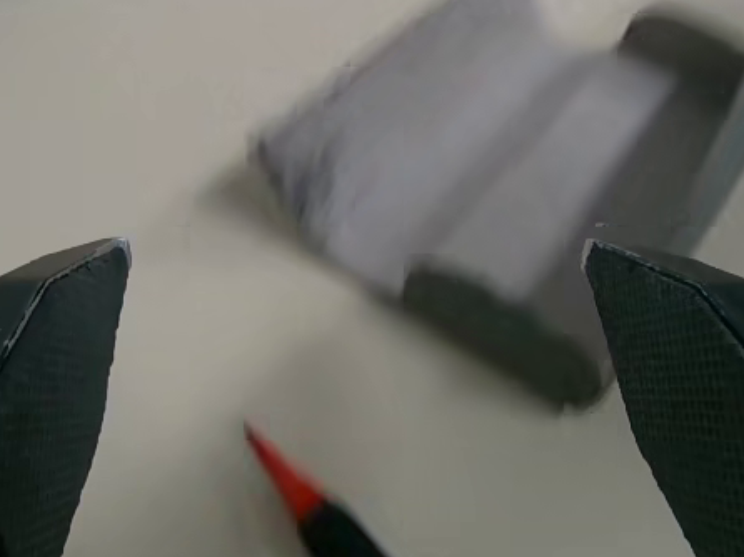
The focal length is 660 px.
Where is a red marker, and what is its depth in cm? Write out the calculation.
Location: (342, 551)
Opposite edges: (302, 538), (339, 505)
Size in pixels = √((339 − 302)² + (538 − 505)²) = 50 px
Physical size ≈ 1.1 cm
Depth = focal length × physical size ÷ size in pixels = 660 × 1.1 ÷ 50 = 14.5 cm
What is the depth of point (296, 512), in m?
0.146
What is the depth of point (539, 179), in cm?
22.0
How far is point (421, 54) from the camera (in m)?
0.228
